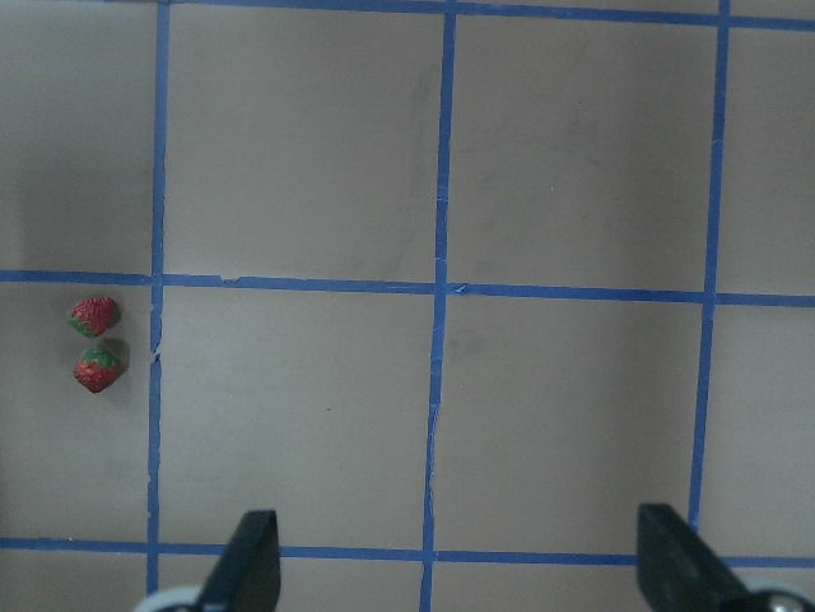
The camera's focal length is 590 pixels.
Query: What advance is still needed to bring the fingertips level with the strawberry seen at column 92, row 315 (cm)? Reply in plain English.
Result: The strawberry seen at column 92, row 315: 32.0 centimeters.
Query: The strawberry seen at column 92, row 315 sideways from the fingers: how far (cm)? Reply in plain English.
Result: My estimate is 27.3 centimeters left.
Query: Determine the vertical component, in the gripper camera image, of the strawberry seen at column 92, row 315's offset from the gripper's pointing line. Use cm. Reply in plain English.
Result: 1.8 centimeters up.
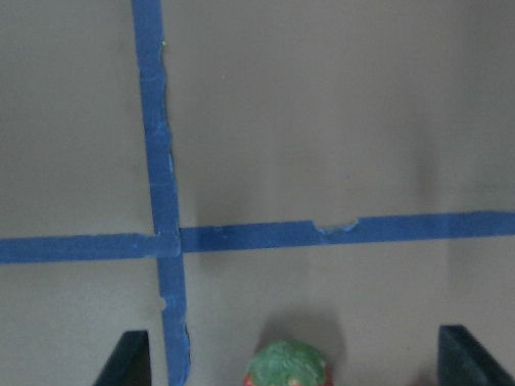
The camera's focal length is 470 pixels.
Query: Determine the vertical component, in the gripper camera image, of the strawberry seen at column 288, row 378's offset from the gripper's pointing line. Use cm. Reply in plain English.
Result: 1.4 centimeters down.
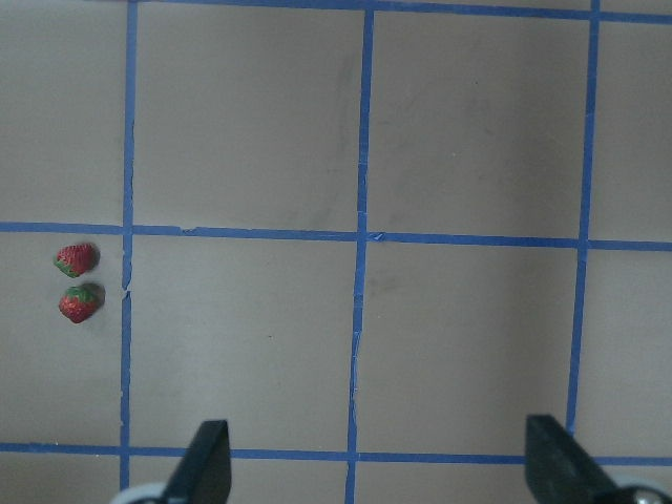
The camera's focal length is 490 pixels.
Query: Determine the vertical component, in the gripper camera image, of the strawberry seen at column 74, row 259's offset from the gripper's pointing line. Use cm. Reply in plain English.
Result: 1.9 centimeters up.
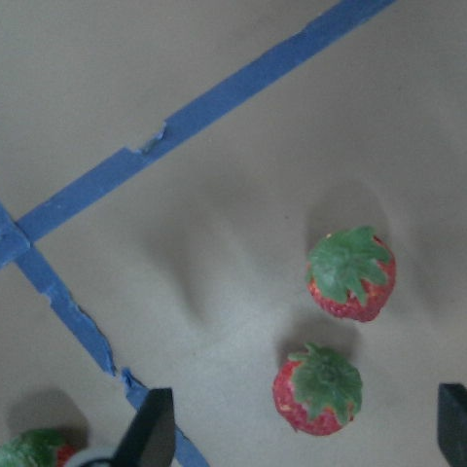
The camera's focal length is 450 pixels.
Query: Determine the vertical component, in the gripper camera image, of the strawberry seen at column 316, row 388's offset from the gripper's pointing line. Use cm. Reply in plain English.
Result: 0.4 centimeters up.
